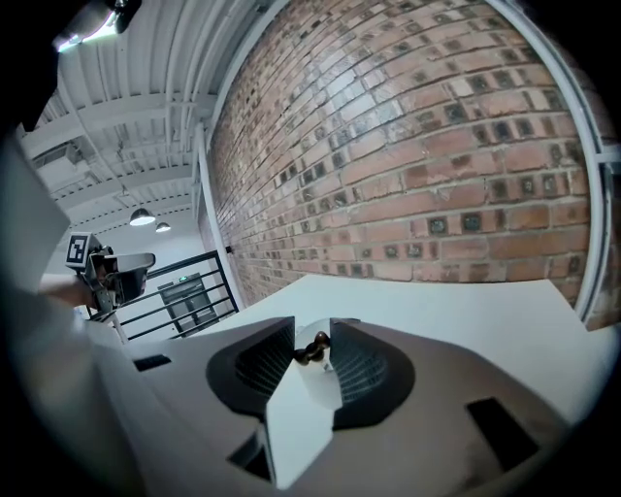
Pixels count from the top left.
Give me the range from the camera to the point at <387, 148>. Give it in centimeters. Roughly 30.7 centimeters.
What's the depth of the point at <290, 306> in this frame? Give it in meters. The point at <290, 306> sits about 0.424 meters away.
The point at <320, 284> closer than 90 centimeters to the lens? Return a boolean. True
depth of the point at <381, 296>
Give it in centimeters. Somewhere near 34.2 centimeters.
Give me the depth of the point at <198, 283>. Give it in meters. It's 1.490 meters away.
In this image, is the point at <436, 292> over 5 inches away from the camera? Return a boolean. True
